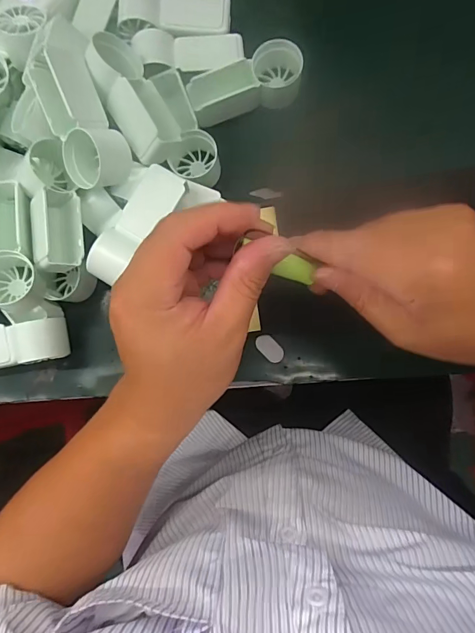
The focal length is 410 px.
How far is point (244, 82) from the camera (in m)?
0.315
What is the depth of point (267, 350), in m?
0.328
